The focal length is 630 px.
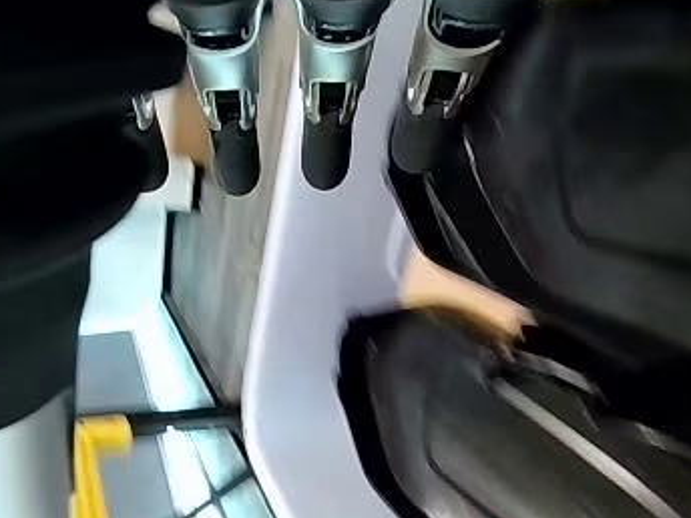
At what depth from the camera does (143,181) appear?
6.8 cm

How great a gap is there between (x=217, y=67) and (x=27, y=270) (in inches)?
3.41

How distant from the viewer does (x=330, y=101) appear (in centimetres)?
14.9

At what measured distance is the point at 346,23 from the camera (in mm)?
124

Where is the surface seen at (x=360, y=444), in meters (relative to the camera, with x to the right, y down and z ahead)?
(0.009, 0.112, 0.378)

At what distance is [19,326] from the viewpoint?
0.063 meters

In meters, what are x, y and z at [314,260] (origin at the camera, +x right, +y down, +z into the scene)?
(-0.018, 0.001, 0.366)

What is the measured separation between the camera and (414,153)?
16.2 centimetres

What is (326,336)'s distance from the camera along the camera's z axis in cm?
39.1

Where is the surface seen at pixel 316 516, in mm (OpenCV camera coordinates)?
(-17, 146, 354)

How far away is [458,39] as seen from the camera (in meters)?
0.122

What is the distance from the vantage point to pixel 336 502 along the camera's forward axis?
0.364 metres

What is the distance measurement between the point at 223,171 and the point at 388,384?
22.3 centimetres

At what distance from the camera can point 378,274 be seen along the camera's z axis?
0.379 m
